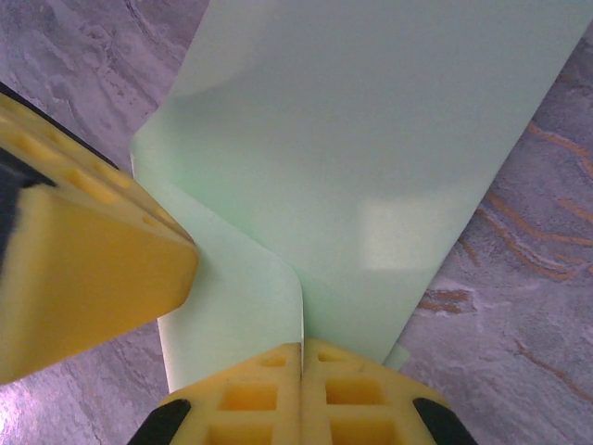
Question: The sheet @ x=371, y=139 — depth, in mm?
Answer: 91 mm

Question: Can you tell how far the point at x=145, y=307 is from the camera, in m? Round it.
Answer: 0.08 m

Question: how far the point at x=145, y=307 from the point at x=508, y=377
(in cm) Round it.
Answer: 8 cm

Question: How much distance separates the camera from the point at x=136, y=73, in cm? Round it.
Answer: 12 cm

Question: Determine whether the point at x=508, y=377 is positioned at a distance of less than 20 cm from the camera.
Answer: Yes

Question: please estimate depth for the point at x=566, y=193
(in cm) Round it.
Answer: 8 cm

